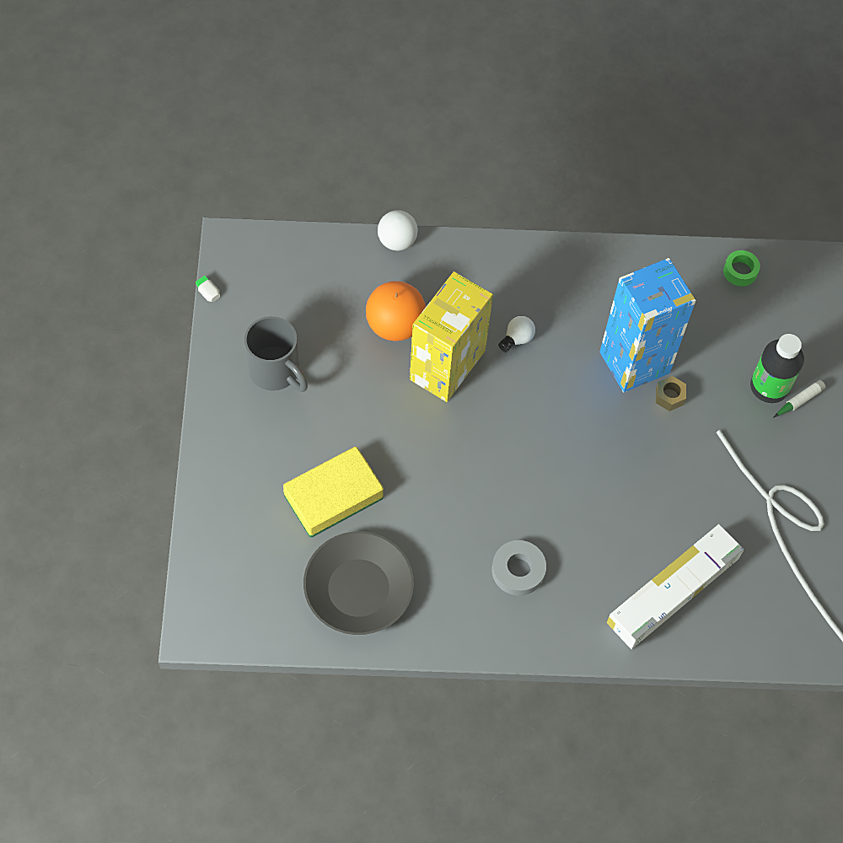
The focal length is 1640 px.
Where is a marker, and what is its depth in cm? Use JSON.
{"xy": [802, 397], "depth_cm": 223.3}
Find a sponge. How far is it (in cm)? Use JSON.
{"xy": [333, 491], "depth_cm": 212.8}
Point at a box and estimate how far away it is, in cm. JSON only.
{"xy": [450, 335], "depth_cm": 209.8}
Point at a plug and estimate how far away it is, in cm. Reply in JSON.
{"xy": [207, 289], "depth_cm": 227.7}
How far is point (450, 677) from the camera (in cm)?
208.1
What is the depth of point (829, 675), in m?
2.07
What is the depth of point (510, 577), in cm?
209.9
